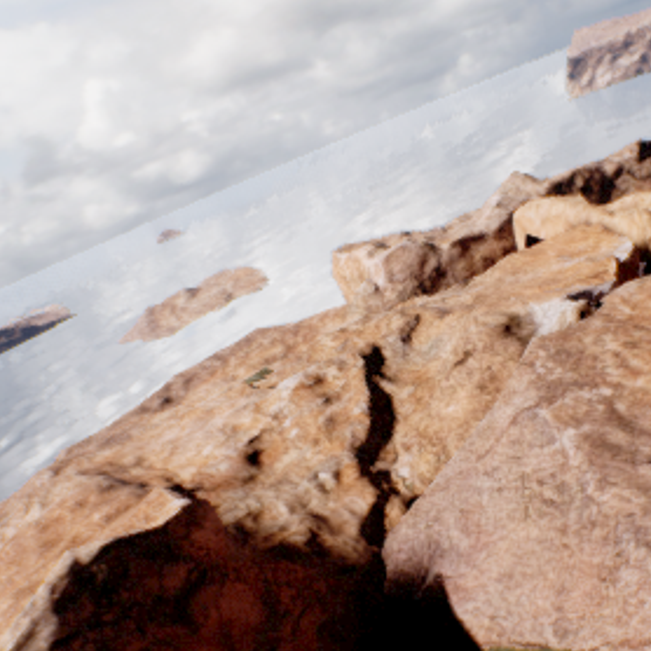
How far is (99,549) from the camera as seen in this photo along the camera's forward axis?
21.8 meters

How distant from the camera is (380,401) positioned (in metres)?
44.3

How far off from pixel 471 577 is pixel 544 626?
14.9 ft

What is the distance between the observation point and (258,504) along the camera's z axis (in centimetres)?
3727

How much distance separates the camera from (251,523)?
35.5 m

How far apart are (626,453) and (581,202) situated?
47150mm

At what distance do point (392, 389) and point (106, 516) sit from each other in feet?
58.5

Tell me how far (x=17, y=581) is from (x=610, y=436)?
26.5 meters

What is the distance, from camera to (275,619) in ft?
81.6

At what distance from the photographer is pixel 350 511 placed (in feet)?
113

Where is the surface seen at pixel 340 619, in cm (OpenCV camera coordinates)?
(68, 1084, 2682)

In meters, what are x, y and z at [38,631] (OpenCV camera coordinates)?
(-6.80, 7.52, 18.82)

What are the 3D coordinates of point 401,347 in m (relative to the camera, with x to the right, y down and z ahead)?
(5.45, 1.72, 50.57)

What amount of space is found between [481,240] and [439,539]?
50.0 metres

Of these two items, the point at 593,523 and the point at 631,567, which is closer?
the point at 631,567

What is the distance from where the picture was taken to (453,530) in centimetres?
2952

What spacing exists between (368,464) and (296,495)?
13.0 feet

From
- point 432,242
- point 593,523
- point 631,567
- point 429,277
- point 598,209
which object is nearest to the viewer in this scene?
point 631,567

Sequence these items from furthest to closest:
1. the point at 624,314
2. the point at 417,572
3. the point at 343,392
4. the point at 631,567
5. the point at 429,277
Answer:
1. the point at 429,277
2. the point at 343,392
3. the point at 624,314
4. the point at 417,572
5. the point at 631,567

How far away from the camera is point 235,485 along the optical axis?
41.4 metres

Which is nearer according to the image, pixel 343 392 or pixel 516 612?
pixel 516 612

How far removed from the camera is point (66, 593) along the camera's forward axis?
20.0 metres

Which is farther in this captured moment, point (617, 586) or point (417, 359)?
point (417, 359)
